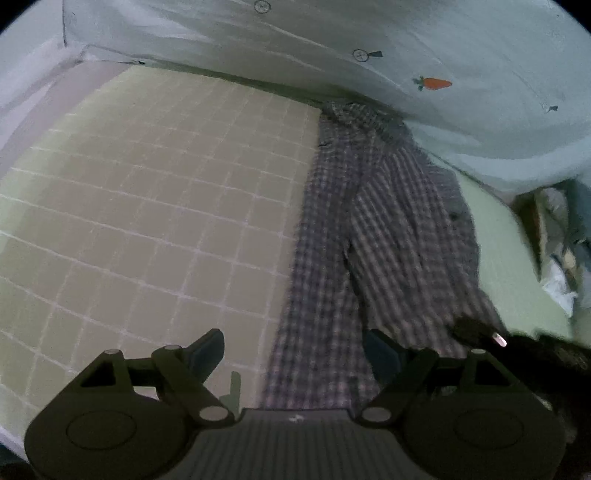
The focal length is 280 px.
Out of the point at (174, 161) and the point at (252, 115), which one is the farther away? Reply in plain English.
Farther: the point at (252, 115)
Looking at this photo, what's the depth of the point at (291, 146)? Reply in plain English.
Roughly 34 cm.
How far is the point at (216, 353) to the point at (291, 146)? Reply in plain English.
I get 30 cm.
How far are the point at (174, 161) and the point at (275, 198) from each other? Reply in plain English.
It comes to 12 cm.
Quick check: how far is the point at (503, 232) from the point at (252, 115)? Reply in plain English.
roughly 50 cm
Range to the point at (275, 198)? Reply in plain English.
It's roughly 28 cm from the lens.
